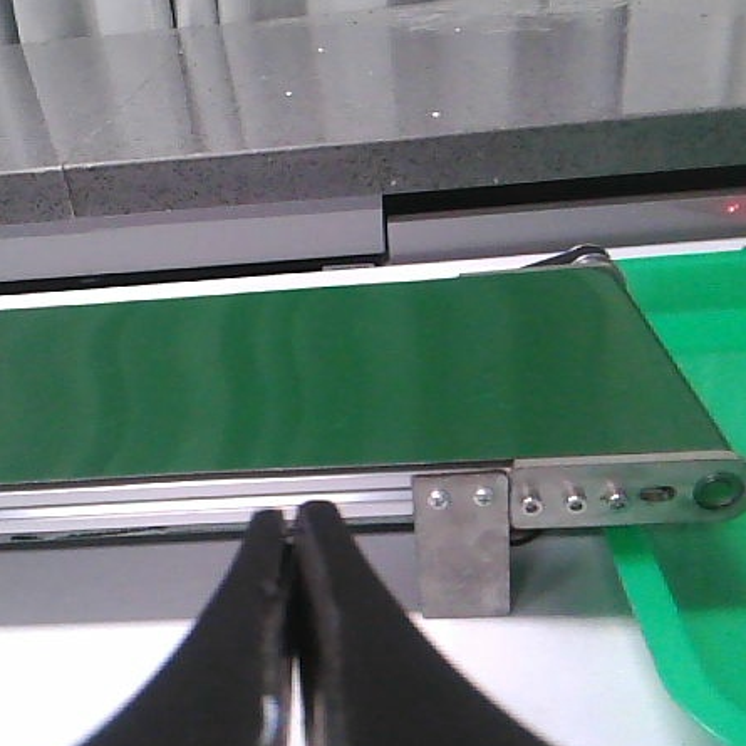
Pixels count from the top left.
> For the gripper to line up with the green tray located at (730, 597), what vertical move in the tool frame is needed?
down 0.127 m
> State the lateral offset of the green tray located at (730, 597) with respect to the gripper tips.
right 0.161 m
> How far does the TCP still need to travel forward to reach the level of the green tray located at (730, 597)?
roughly 0.161 m
